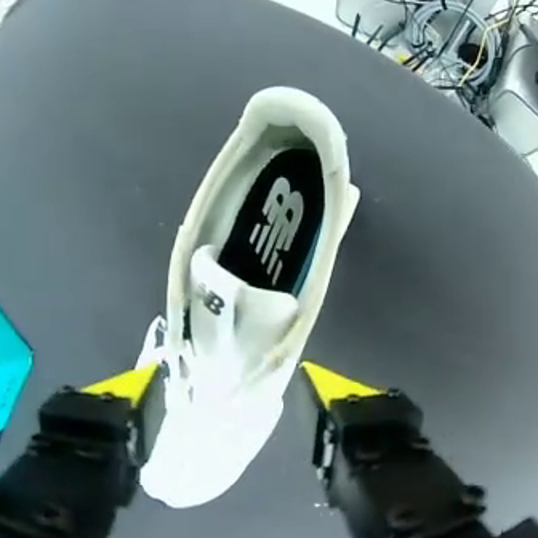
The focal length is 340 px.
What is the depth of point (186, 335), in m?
0.164
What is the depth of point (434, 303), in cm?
21.8
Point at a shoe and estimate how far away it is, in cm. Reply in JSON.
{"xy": [274, 202], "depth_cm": 19.4}
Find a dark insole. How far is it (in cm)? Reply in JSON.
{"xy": [268, 250], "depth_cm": 19.6}
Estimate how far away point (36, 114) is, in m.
0.302
